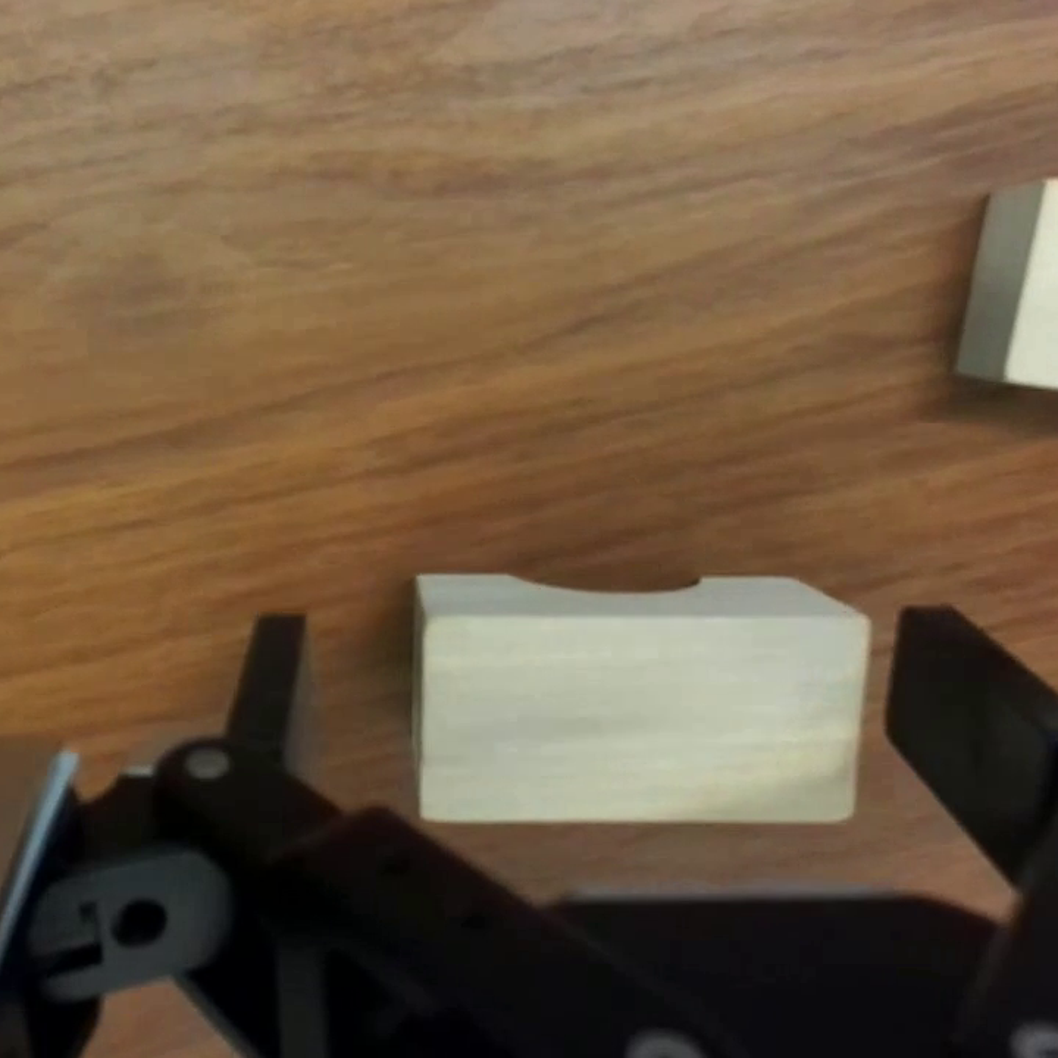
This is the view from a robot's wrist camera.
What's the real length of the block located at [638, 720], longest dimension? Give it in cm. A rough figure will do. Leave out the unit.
6

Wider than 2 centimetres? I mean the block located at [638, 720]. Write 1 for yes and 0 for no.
1

